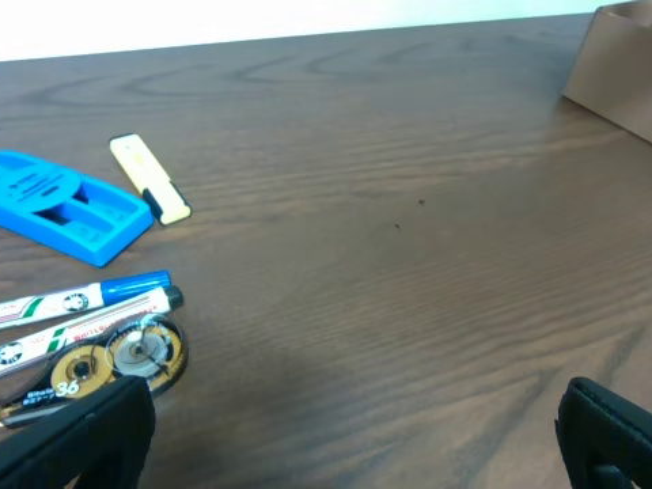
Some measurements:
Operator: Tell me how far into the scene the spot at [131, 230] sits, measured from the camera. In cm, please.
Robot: 30.4 centimeters
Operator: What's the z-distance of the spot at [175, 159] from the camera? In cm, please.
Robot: 38.6 centimeters
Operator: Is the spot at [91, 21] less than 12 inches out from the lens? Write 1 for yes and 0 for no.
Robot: 0
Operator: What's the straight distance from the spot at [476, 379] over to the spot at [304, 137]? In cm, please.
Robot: 26.9 centimeters
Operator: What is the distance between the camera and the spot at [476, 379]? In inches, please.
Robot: 9.8 inches
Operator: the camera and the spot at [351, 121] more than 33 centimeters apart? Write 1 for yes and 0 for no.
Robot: 1
